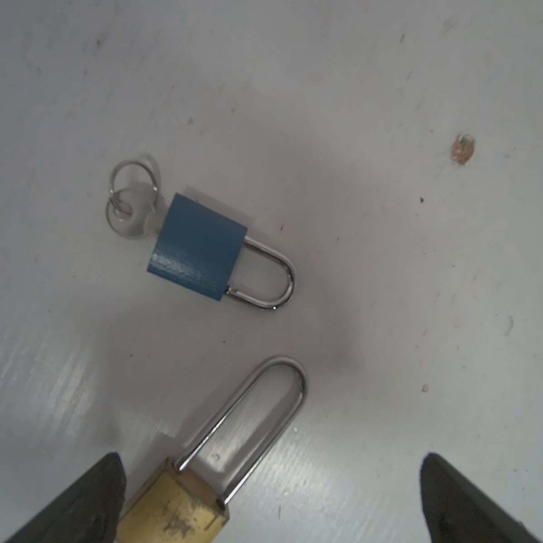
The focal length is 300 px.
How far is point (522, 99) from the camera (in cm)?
12.7
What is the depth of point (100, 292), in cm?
10.1
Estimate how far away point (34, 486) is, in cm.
10.2
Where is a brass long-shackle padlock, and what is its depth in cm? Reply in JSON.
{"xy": [179, 512], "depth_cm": 10.3}
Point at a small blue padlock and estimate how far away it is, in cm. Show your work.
Location: (200, 242)
Edges: (159, 231), (294, 287)
Size in the image = √((294 − 159)² + (287 − 231)²) = 146 px
Physical size ≈ 5.0 cm
Depth = focal length × physical size ÷ size in the image = 300 × 5.0 ÷ 146 = 10.3 cm
